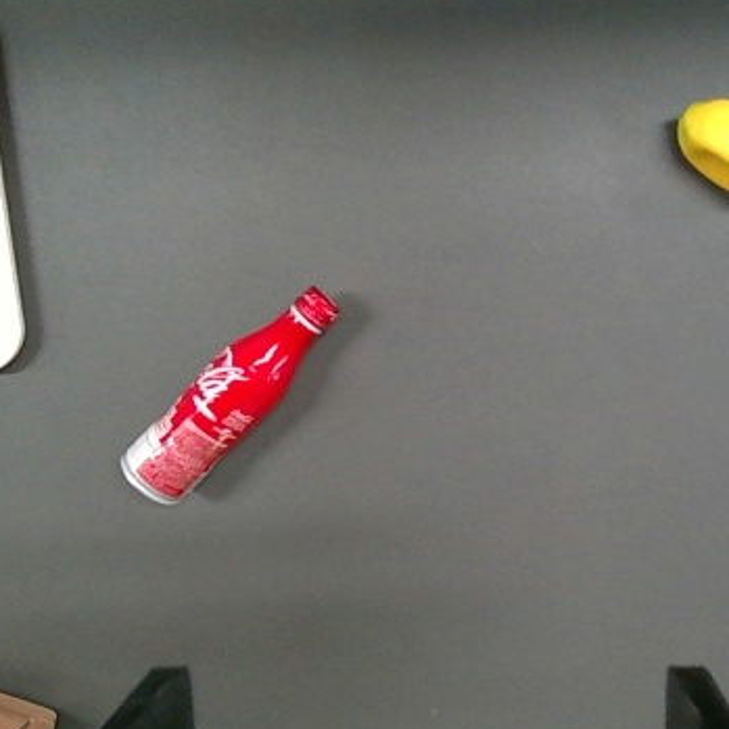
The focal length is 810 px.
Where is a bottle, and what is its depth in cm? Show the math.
Pixel: (241, 385)
Opposite edges: (138, 488), (329, 298)
Apparent span = sqrt((329 - 138)^2 + (488 - 298)^2) = 269 px
True span ≈ 19.4 cm
Distance = focal length * true span / apparent span = 810 * 19.4 / 269 = 58.4 cm
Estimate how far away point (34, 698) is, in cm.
63.3
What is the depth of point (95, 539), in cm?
61.7
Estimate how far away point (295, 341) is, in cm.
55.5
